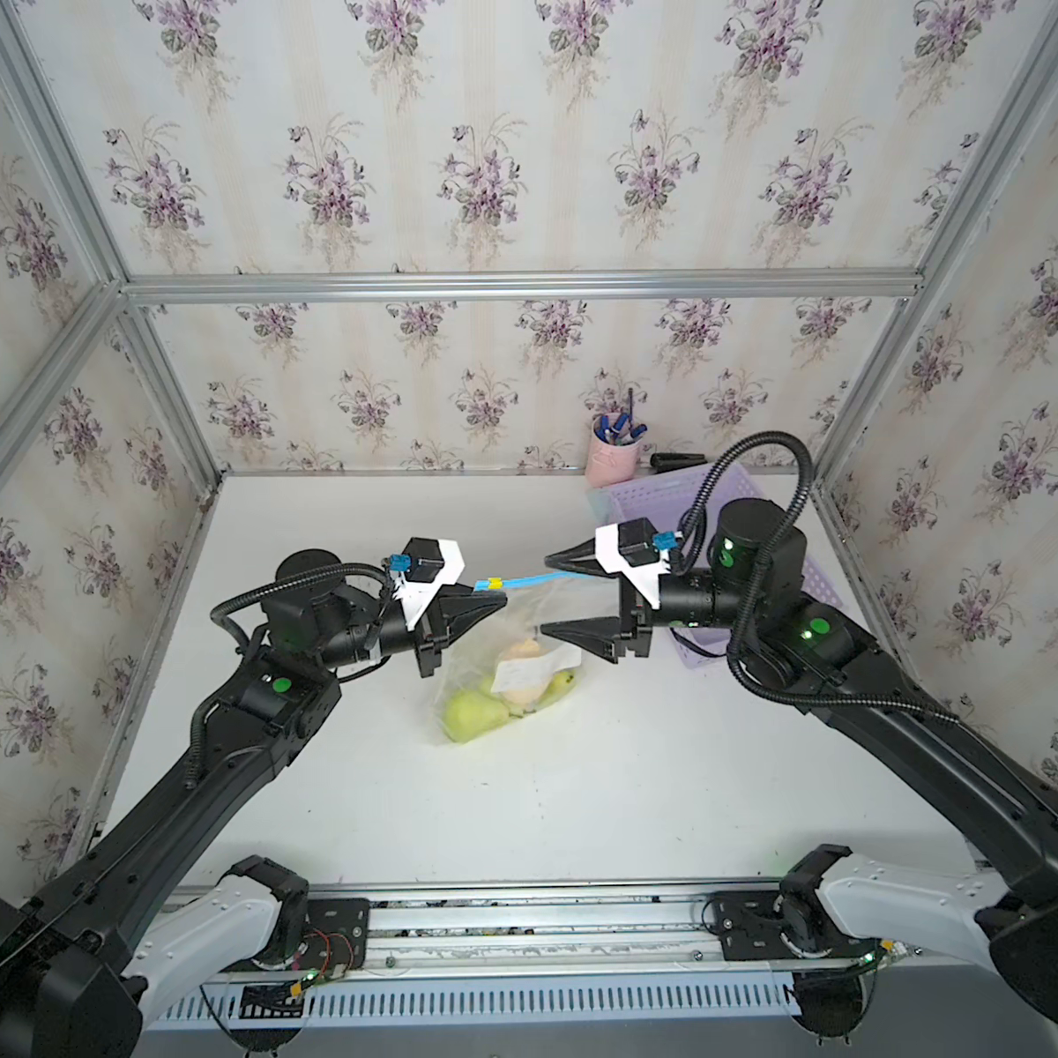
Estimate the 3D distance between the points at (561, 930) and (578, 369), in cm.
83.8
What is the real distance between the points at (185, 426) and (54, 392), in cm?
35.9
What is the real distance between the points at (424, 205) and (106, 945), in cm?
89.0
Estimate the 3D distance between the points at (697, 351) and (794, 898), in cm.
81.2
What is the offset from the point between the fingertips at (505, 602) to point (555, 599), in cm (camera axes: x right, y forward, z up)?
5.4, 3.9, -0.1
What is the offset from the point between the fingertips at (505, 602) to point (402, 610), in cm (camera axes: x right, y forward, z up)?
-9.8, -4.9, -0.2
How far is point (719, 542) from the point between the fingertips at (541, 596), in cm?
17.4
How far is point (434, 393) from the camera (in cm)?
114.4
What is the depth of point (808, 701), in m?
0.522
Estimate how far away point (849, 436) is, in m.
1.190
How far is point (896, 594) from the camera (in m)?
1.079
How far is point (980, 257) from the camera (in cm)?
89.6
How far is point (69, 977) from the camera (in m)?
0.372
